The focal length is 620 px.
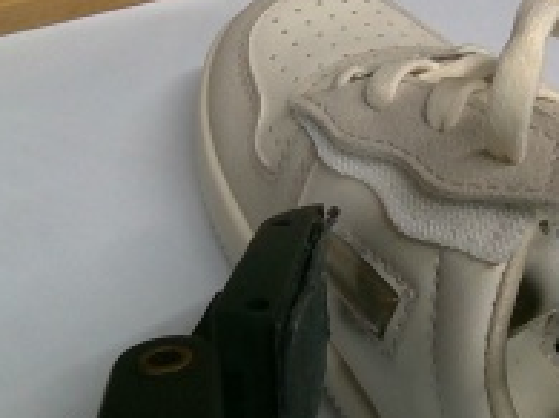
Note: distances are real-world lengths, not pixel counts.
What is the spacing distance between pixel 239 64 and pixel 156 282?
5.3 centimetres

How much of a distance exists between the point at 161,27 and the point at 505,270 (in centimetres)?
14.7

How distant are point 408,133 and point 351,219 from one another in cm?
1.6

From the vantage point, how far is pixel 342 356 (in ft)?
0.335

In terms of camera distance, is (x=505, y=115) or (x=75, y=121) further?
(x=75, y=121)

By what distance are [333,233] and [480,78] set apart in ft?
0.113

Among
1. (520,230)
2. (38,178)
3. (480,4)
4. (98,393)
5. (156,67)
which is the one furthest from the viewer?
(480,4)

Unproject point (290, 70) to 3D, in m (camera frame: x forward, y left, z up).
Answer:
(0.127, -0.003, 0.028)

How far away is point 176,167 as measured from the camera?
0.169 meters

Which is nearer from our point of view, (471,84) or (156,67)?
(471,84)

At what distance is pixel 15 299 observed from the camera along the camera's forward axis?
14.5 centimetres

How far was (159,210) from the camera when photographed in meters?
0.161

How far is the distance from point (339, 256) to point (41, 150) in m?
0.100

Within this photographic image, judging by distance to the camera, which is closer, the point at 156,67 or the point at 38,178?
the point at 38,178

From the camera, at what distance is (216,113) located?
0.459 feet

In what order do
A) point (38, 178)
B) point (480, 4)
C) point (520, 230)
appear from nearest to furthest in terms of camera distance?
point (520, 230) < point (38, 178) < point (480, 4)

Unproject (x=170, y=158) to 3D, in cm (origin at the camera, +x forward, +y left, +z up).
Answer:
(17.0, 2.7, 1.3)

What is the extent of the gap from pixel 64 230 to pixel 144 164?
26mm

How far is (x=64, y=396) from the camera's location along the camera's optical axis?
0.440 feet

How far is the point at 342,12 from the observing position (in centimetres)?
14.3

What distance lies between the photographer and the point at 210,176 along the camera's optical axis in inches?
5.36

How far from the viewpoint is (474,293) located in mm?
80

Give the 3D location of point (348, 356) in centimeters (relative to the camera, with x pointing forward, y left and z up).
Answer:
(9.9, -1.1, -2.4)
